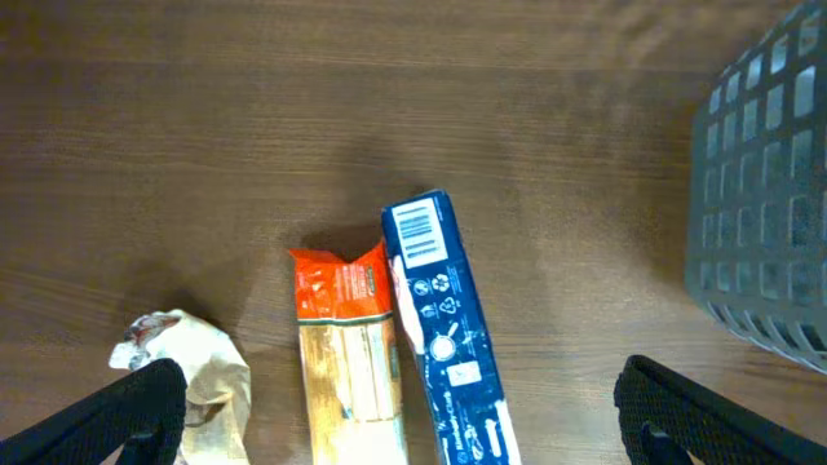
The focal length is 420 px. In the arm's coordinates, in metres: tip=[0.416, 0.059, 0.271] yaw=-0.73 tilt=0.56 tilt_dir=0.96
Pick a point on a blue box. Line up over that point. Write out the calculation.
Blue box: at (441, 309)
Spot straight below the gripper: (433, 308)
Error right in the picture ≈ 0.006 m
Error up in the picture ≈ 0.000 m
Picture right, in the arm's axes = (cos(yaw), sin(yaw)) = (cos(-0.73), sin(-0.73)) = (0.745, -0.667)
Picture up, in the arm's axes = (-sin(yaw), cos(yaw)) = (0.667, 0.745)
Move = error right × picture right + error up × picture up = 0.006 × (0.745, -0.667) + 0.000 × (0.667, 0.745) = (0.004, -0.004) m
Goal = tip + move = (0.416, 0.059) + (0.004, -0.004) = (0.420, 0.055) m
Length of the move = √(0.004² + (-0.004)²) = 0.006 m
Lined up before the move (within 0.02 m)? 0.006 < 0.02, so yes
